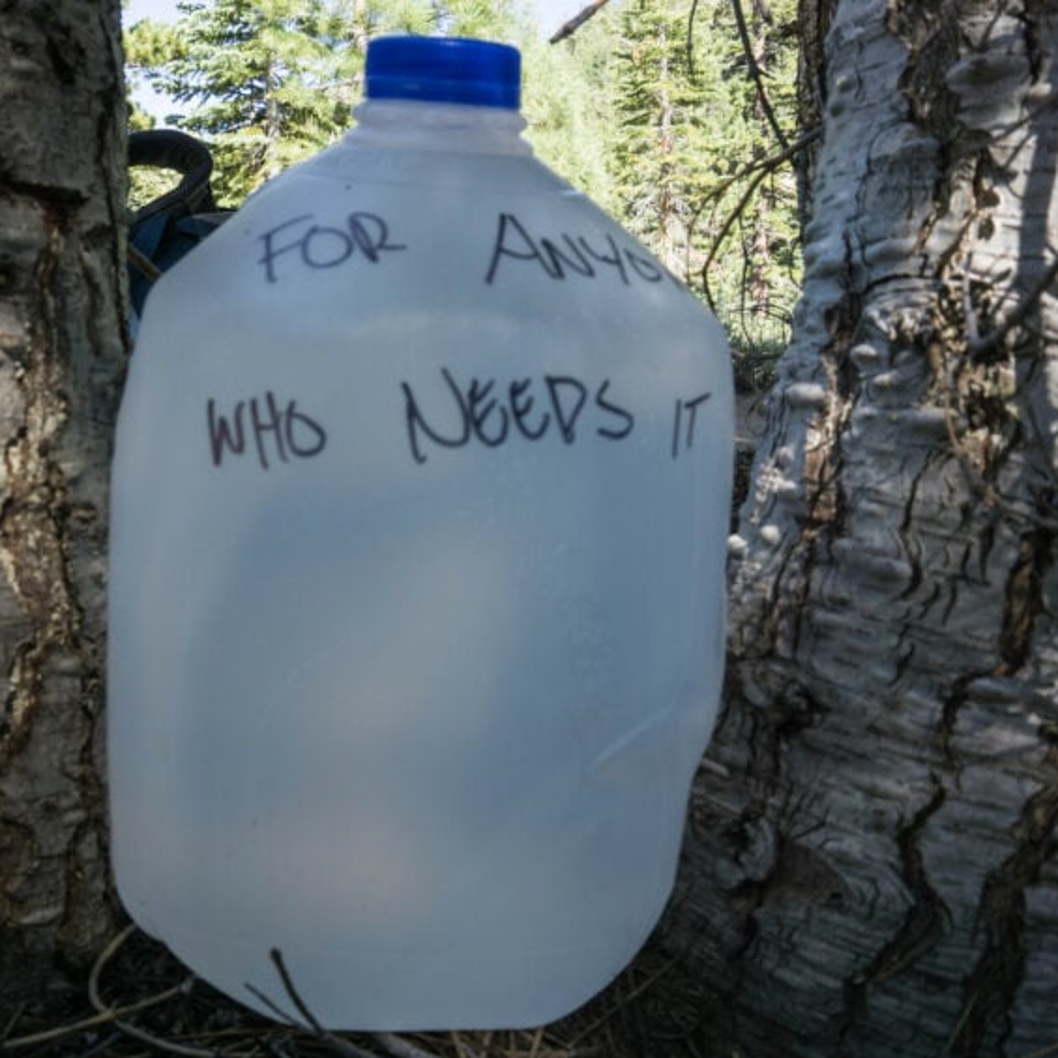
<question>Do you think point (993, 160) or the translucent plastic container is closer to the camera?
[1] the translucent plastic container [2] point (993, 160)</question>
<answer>[1]</answer>
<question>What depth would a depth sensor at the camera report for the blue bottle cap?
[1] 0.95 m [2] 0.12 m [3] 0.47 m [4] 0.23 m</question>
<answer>[3]</answer>
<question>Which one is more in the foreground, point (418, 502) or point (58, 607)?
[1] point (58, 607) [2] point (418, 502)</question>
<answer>[2]</answer>
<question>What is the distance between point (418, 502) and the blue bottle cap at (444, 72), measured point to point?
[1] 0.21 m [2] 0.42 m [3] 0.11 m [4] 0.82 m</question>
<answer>[3]</answer>
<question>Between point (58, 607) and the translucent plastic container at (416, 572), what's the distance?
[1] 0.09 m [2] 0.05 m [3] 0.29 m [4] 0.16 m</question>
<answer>[4]</answer>
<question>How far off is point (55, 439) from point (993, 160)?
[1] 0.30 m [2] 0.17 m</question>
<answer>[1]</answer>
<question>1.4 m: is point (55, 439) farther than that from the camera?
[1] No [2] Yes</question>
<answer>[1]</answer>
